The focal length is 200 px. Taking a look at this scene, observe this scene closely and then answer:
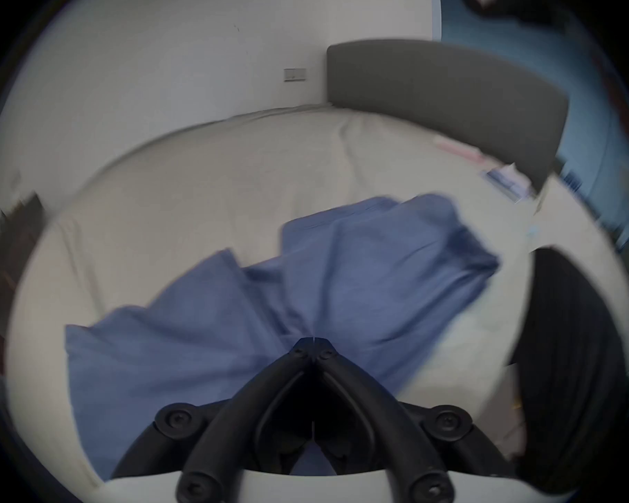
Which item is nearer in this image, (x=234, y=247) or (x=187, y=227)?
(x=234, y=247)

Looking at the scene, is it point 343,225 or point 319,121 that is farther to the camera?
point 319,121

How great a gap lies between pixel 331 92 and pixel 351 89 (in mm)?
212

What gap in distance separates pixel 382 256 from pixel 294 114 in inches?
37.33

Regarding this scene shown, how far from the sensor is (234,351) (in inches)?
4.93

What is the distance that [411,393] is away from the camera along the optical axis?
0.104m

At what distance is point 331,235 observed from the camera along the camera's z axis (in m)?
0.191

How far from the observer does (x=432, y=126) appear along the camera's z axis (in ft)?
2.373

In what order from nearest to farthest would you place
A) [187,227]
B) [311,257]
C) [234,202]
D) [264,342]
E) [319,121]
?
1. [264,342]
2. [311,257]
3. [187,227]
4. [234,202]
5. [319,121]

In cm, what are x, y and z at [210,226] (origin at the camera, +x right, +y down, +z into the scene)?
(-13.1, -3.2, 22.5)

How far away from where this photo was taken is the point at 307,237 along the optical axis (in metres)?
0.197

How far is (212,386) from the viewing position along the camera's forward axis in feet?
0.354

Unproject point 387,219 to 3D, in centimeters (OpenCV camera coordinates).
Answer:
(8.0, -3.6, 20.5)

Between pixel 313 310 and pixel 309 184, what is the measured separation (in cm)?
21.2

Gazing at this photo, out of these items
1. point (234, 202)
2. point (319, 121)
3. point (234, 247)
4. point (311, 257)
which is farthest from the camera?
point (319, 121)

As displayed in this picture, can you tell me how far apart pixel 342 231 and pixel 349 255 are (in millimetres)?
31

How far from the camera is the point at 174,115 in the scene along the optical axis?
789 millimetres

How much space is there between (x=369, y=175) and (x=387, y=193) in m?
0.063

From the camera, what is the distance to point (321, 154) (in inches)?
15.24

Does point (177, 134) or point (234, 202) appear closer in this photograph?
point (234, 202)

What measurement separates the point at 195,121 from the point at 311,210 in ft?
4.050

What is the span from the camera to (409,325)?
0.435ft

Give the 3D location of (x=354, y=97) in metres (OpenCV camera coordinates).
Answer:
(0.262, -1.016, 1.024)
